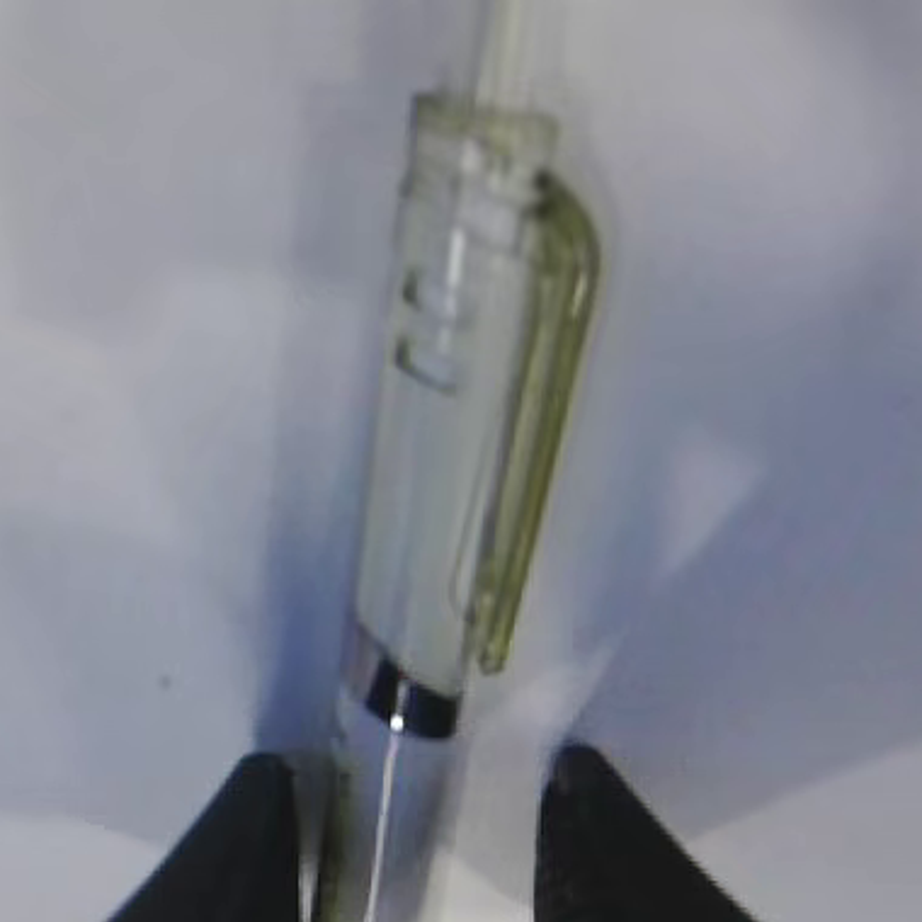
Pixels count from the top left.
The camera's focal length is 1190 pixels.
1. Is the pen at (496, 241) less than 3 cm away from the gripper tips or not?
Nope.
